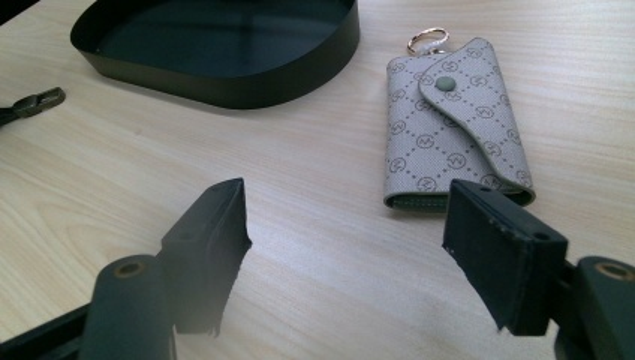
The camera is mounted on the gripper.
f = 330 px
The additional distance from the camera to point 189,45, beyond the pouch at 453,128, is 14.4cm.
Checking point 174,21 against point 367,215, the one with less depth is point 367,215.
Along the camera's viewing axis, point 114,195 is 21.4cm out.
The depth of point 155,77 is 25.5cm.
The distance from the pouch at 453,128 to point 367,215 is 6.0cm.
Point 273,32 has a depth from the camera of 28.4cm.
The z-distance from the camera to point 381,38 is 25.2cm.
